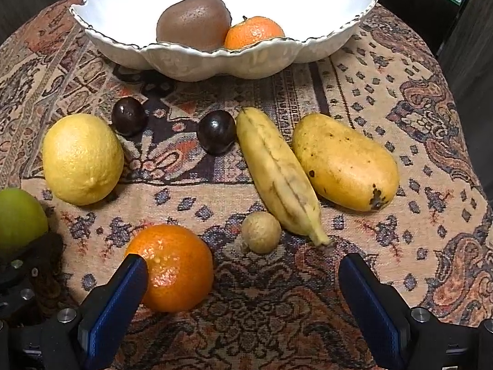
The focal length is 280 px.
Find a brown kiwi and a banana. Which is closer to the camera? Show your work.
Brown kiwi: pixel (198, 21), depth ~ 19.0 cm
Banana: pixel (283, 184), depth ~ 15.3 cm
Depths: 15.3 < 19.0
Closer: banana
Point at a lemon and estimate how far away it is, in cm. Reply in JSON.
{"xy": [81, 149], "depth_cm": 14.0}
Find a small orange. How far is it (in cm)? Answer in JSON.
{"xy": [178, 259], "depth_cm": 12.6}
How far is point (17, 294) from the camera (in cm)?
8.9
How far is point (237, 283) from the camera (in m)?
0.153
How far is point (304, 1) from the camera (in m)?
0.270
